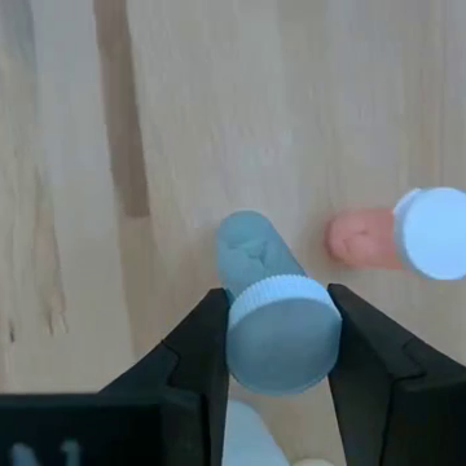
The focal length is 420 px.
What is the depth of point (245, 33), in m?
0.174
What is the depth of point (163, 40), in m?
0.169
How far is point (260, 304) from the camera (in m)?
0.084
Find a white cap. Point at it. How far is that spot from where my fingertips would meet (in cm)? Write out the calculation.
Where the fingertips would meet: at (266, 307), depth ~ 10.9 cm
White cap: at (440, 218), depth ~ 11.7 cm
Forward = object depth - fingertip depth = 11.7 - 10.9 = 0.8 cm
Right of the fingertips ~ 4.9 cm
Down from the fingertips ~ -2.3 cm
Straight-line distance = sqrt(forward**2 + right**2 + down**2) = sqrt(0.8**2 + 4.9**2 + (-2.3)**2) = 5.5 cm
